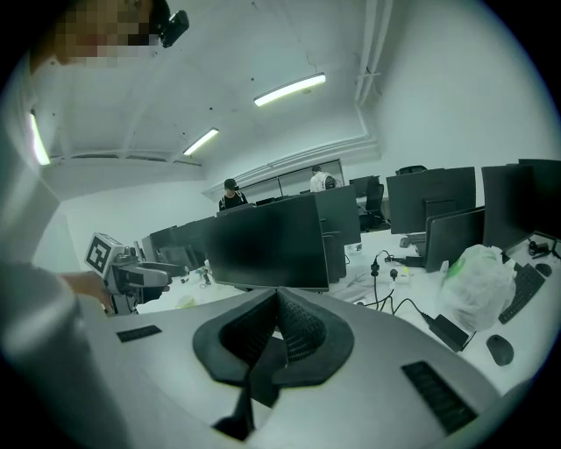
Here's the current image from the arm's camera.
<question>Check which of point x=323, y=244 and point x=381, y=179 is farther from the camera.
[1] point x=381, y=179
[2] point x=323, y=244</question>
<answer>[1]</answer>
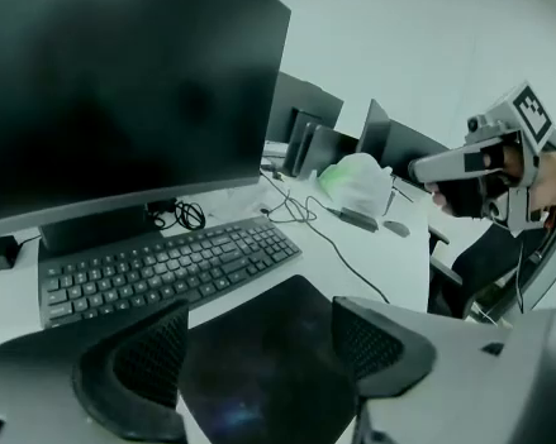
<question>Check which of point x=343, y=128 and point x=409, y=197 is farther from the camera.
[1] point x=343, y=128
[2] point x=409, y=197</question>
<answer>[1]</answer>
